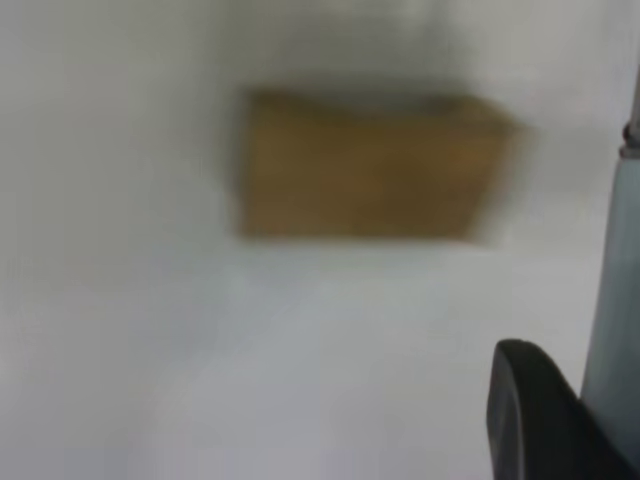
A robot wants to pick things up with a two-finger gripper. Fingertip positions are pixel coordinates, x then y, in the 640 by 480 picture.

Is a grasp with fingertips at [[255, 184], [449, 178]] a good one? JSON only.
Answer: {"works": false, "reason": "too_narrow"}

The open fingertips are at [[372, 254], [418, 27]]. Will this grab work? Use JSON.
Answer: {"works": true}

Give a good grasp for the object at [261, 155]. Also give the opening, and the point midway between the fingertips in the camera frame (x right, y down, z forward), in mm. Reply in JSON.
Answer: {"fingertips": [[192, 170], [515, 138]], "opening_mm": 89, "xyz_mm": [9, -25, 166]}

